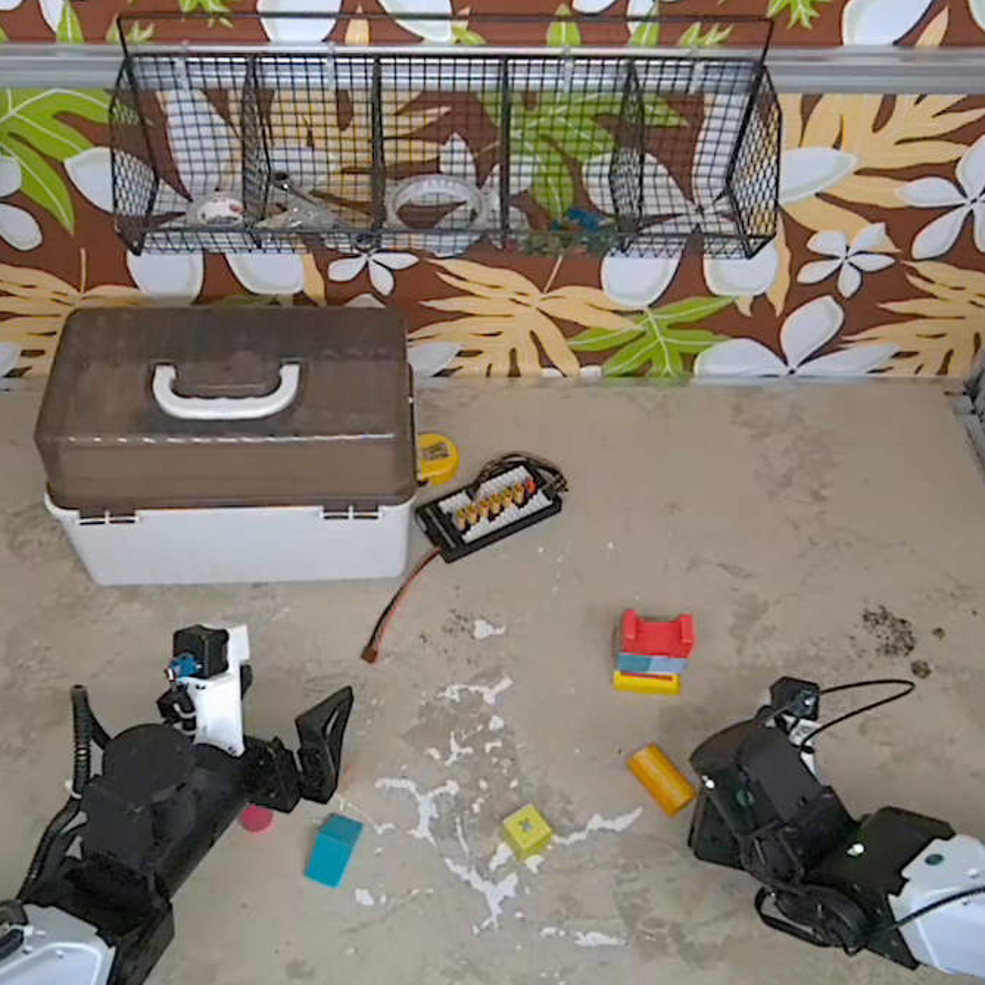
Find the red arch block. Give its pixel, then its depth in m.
(638, 633), 0.951 m
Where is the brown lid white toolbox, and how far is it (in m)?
(237, 448), 0.891 m
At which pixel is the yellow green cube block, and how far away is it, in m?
(526, 829), 0.876 m
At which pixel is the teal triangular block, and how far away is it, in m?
(329, 851), 0.881 m
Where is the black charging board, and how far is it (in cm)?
(513, 492), 111.0 cm
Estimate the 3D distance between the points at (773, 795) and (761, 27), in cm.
63.6
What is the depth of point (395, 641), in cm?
102.1
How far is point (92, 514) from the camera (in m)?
0.940
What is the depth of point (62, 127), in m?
1.009
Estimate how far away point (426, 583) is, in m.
1.068
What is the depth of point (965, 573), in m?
1.077
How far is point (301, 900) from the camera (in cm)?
87.6
